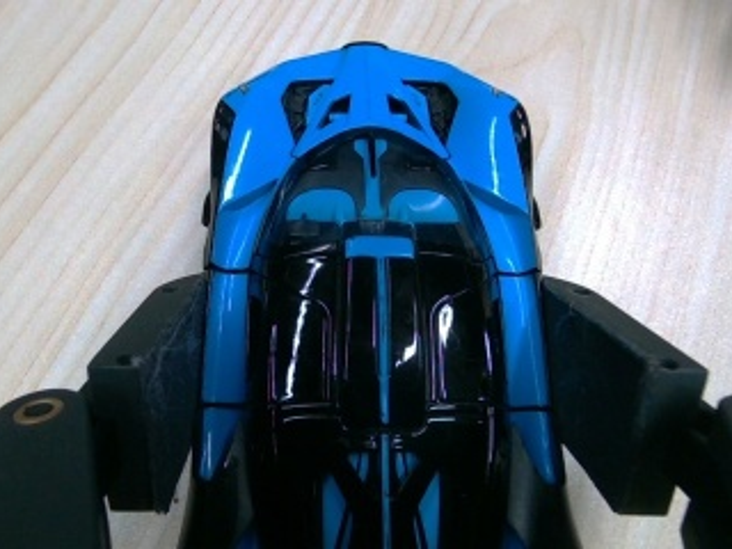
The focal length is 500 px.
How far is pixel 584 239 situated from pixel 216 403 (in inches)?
3.77

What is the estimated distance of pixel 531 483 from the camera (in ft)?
0.246

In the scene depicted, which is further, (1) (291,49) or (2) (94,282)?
(1) (291,49)

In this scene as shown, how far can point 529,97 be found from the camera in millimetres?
140

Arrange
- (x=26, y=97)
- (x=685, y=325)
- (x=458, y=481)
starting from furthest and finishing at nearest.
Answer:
(x=26, y=97)
(x=685, y=325)
(x=458, y=481)

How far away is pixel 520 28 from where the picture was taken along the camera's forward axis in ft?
0.484

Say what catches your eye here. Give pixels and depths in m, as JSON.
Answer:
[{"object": "toy car", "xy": [371, 264], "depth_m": 0.081}]

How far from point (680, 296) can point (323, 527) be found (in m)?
0.099

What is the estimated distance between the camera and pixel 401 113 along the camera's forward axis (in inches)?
3.80

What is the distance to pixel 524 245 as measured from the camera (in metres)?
0.088

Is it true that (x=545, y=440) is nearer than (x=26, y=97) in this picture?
Yes

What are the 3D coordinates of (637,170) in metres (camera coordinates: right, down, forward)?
(0.069, -0.027, 0.132)

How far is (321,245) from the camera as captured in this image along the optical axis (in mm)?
84

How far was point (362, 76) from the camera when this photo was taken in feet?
0.326

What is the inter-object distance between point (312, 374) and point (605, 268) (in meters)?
0.082

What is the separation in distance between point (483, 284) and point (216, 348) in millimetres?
45

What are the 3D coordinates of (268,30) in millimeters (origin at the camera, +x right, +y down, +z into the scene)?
(-30, -74, 148)

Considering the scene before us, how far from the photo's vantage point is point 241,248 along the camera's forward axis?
0.085 meters
